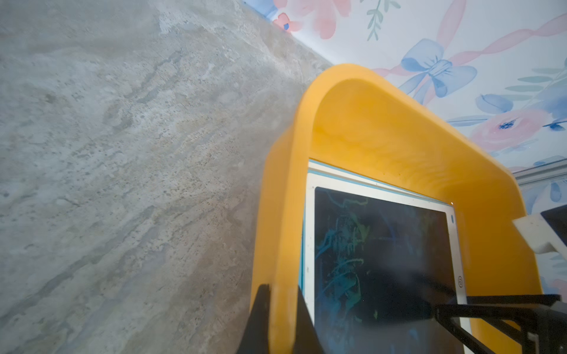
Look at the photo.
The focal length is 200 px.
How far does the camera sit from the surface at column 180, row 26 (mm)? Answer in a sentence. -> Looking through the camera, the surface at column 180, row 26 is about 200 mm away.
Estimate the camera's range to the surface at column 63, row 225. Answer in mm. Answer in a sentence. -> From where the picture was taken, the surface at column 63, row 225 is about 116 mm away.
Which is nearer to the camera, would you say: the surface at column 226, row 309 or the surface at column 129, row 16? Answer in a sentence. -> When the surface at column 226, row 309 and the surface at column 129, row 16 are compared by distance to the camera, the closer is the surface at column 226, row 309.
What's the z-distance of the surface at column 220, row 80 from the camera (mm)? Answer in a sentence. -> The estimated depth of the surface at column 220, row 80 from the camera is 203 mm.
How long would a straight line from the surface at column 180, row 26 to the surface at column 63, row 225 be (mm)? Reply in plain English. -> Straight-line distance, the surface at column 180, row 26 to the surface at column 63, row 225: 191 mm.
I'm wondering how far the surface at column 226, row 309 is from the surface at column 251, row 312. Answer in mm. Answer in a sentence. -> The actual distance between the surface at column 251, row 312 and the surface at column 226, row 309 is close to 82 mm.
